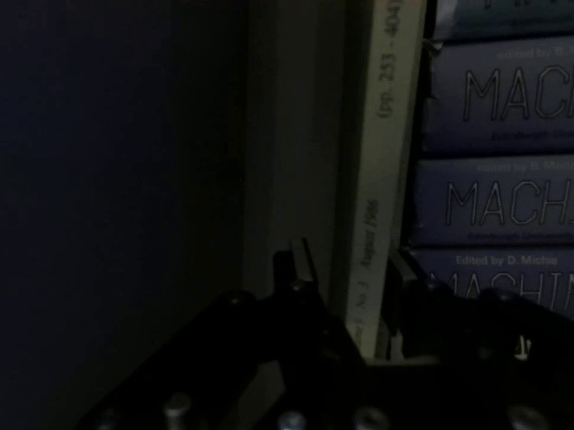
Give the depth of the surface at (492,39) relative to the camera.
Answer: The surface at (492,39) lies at roughly 0.163 m from the camera.
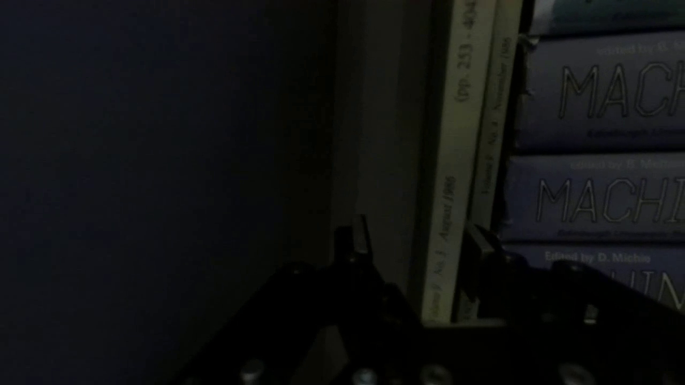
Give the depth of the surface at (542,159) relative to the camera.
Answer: The surface at (542,159) lies at roughly 0.150 m from the camera.
